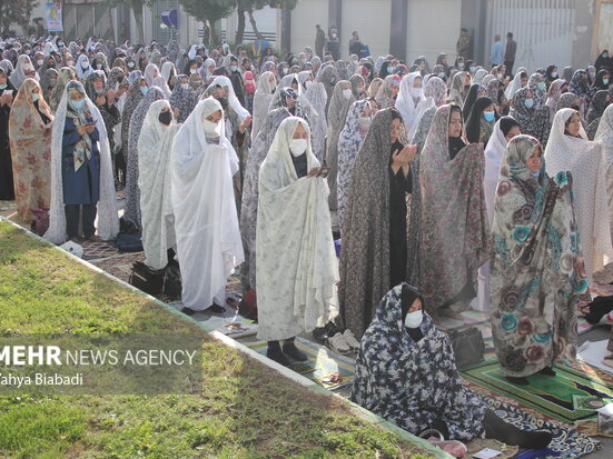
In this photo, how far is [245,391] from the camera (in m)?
4.83

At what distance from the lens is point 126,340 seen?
5636mm

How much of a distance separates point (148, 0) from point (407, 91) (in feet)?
82.3

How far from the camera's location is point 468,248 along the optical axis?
6.71 m

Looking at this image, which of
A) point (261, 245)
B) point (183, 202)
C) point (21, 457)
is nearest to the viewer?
point (21, 457)

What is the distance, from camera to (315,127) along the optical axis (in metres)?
11.1

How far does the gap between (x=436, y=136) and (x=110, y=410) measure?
3.51 metres

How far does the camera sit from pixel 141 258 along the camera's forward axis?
338 inches

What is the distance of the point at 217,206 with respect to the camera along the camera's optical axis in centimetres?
676

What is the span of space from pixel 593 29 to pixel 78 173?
1884 cm

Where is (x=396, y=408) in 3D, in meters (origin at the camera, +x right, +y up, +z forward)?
(0.50, -1.00, 4.61)

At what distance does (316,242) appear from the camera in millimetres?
5684

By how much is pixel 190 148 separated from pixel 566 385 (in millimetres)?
3530

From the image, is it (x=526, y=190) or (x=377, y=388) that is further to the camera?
(x=526, y=190)

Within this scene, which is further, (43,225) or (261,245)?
(43,225)

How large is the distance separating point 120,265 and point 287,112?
2429 millimetres

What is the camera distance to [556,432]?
4.86 meters

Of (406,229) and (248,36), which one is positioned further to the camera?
(248,36)

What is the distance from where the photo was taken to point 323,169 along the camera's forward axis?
223 inches

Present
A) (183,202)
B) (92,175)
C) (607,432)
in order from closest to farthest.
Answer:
(607,432), (183,202), (92,175)

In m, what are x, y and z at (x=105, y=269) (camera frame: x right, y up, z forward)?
(-1.99, -0.40, 8.17)

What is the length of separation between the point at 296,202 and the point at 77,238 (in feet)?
14.0

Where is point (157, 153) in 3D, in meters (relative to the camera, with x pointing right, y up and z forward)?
(-1.38, 0.70, 7.65)
